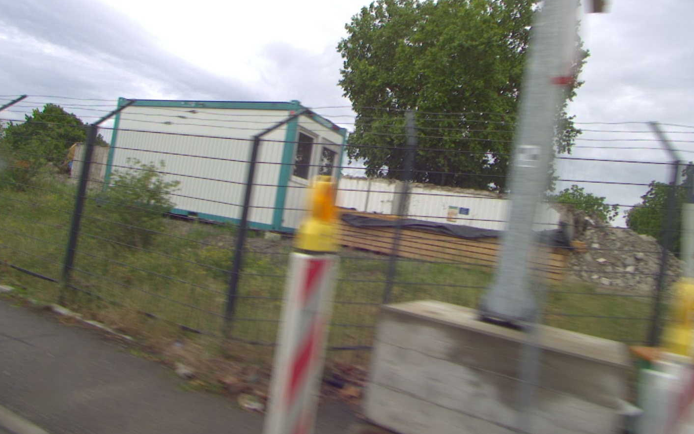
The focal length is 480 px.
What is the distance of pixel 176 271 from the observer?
23.9 ft

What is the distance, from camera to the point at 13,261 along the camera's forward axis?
7111mm

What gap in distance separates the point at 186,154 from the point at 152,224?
4412mm

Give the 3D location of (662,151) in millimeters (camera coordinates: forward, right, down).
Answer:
(4702, 3005, -604)

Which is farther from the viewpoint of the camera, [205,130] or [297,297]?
[205,130]

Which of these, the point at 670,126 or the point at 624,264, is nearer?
the point at 670,126

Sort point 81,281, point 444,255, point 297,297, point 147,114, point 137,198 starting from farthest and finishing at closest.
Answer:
point 147,114 > point 444,255 > point 137,198 > point 297,297 > point 81,281

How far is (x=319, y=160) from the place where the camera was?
38.1 ft

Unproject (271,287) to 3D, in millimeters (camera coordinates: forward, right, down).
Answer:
(6836, -1076, 964)

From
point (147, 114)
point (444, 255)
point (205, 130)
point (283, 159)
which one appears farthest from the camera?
point (147, 114)

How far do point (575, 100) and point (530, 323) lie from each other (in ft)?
5.06

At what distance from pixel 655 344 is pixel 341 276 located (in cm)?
361

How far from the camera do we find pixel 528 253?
11.1ft

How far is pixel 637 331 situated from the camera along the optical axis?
17.3 feet

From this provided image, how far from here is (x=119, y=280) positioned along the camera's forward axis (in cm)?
642

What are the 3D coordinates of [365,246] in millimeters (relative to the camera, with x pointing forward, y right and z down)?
(10335, 391, 620)

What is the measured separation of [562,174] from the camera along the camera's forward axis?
7.84ft

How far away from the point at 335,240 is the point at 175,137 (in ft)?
36.1

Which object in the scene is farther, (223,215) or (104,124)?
(223,215)

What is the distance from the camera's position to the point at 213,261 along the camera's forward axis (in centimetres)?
815

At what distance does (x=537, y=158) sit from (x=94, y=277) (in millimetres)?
5783

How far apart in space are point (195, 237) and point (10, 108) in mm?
3979

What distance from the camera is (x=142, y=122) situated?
42.3 ft
